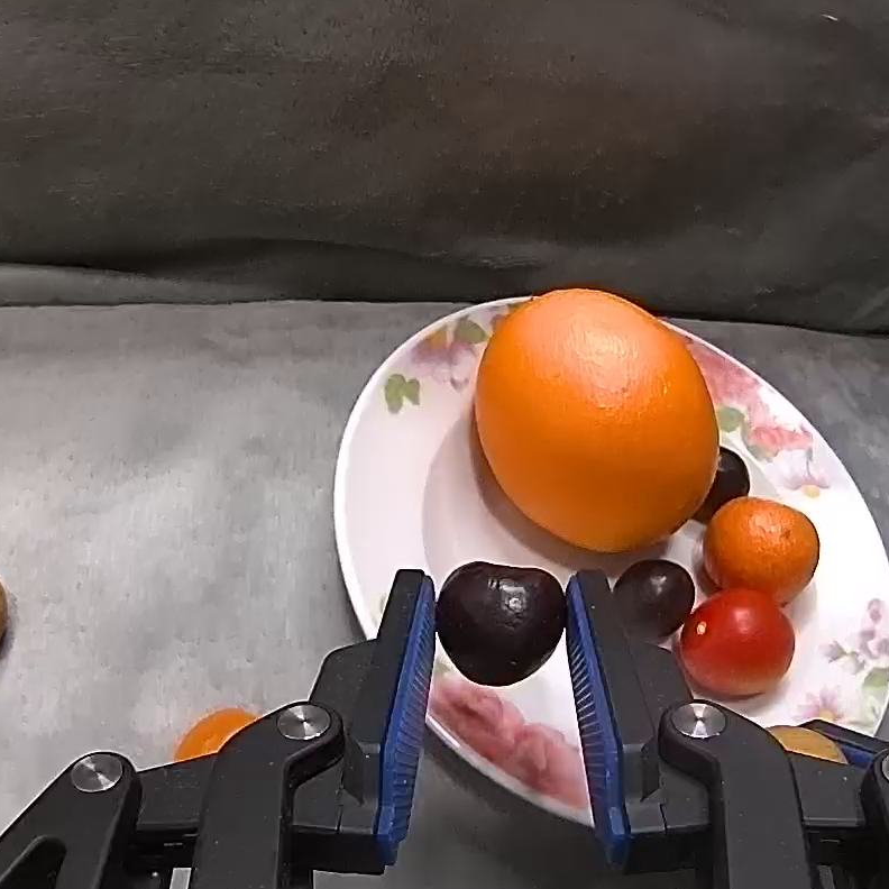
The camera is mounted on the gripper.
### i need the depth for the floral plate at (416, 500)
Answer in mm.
I'd say 184 mm.

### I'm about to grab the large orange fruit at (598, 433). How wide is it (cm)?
Around 6.3 cm across.

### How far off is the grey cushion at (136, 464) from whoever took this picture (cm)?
The camera is 17.9 cm from the grey cushion at (136, 464).

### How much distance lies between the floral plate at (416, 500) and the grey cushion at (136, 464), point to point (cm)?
Approximately 8.3 cm.

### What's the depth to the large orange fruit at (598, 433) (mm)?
That's 171 mm.

